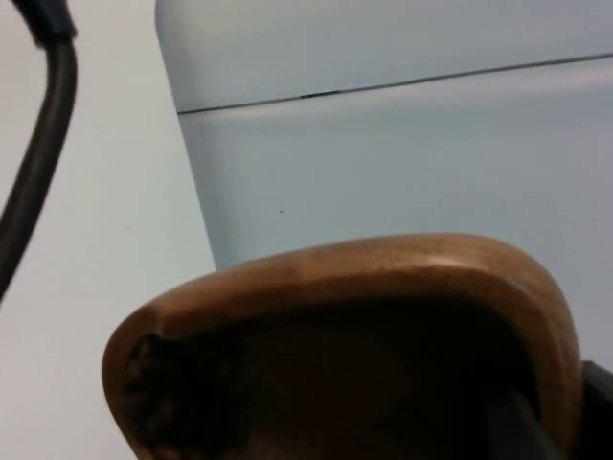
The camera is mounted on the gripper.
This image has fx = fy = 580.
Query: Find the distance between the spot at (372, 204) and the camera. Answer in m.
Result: 0.57
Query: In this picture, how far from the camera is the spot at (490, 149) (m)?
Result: 0.51
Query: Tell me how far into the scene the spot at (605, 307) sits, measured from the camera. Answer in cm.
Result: 54
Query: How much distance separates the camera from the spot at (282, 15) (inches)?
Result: 21
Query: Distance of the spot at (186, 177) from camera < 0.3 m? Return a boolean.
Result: false
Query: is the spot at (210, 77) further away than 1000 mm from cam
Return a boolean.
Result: false
